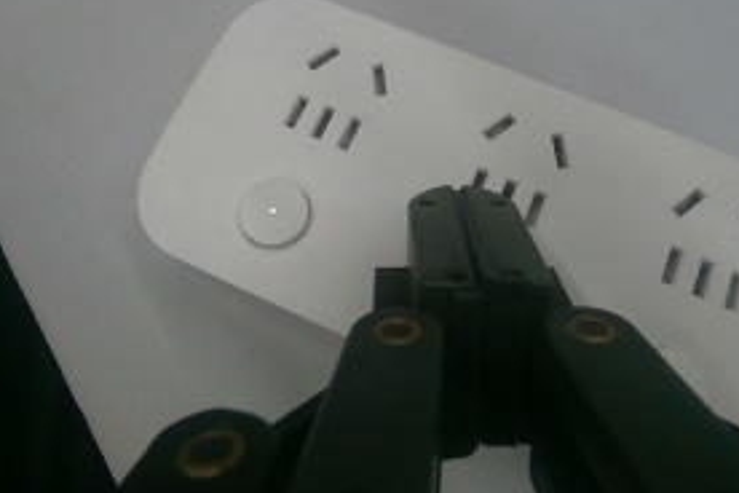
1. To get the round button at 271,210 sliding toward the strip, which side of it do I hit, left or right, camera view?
left
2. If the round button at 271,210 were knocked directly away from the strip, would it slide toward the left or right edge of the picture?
left
